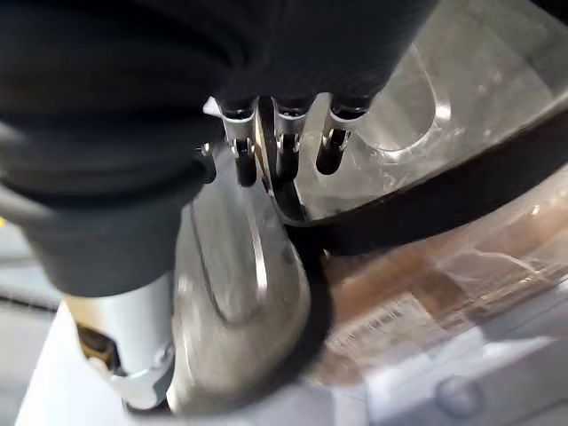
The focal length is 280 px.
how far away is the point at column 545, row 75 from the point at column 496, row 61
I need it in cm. About 3.0 centimetres apart.
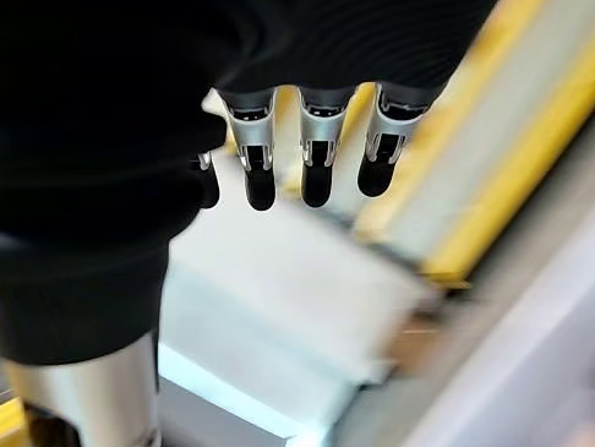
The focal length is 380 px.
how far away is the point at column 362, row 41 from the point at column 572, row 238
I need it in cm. About 34.0 centimetres apart.
